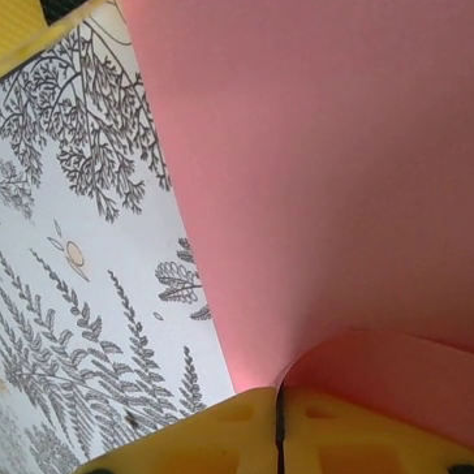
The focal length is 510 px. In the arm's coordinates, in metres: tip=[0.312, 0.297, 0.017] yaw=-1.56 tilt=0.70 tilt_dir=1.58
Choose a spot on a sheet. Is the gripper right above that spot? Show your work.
Sheet: at (27, 280)
Where the gripper would land: (297, 393)
Gap right in the image ≈ -0.110 m
Gap up in the image ≈ -0.017 m (as if seen from straight overhead; perspective puts the point's pixel above the landing spot)
Image right, in the arm's axes = (cos(yaw), sin(yaw)) = (cos(-1.56), sin(-1.56)) = (0.011, -1.000)
Image up, in the arm's axes = (-sin(yaw), cos(yaw)) = (1.000, 0.011)
Move = gap right * image right + gap up * image up = -0.110 * (0.011, -1.000) + (-0.017) * (1.000, 0.011) = (-0.018, 0.110) m
New position = tip + move = (0.312, 0.297) + (-0.018, 0.110) = (0.294, 0.407) m
Length of the move = sqrt((-0.018)^2 + 0.110^2) = 0.111 m
Lined up (within 0.02 m)? 0.111 >= 0.02, so no
